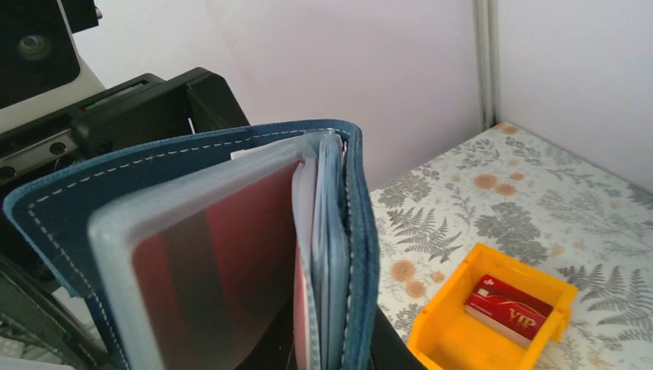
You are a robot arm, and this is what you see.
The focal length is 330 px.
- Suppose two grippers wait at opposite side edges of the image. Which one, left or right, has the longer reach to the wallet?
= right
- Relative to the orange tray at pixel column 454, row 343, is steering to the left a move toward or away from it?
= away from
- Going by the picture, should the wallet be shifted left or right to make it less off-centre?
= right
